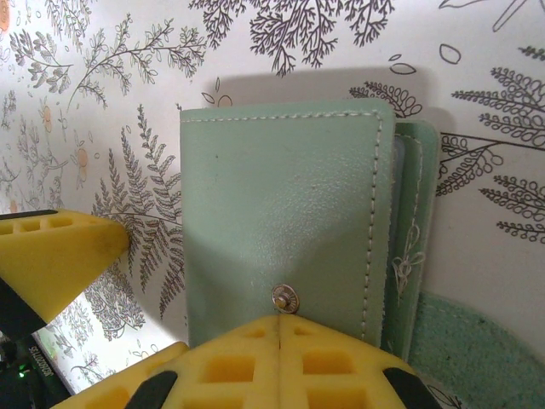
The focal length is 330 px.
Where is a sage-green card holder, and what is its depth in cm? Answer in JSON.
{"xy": [307, 198], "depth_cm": 8.1}
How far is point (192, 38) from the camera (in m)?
0.124
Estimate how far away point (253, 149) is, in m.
0.088
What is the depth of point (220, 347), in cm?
7.2
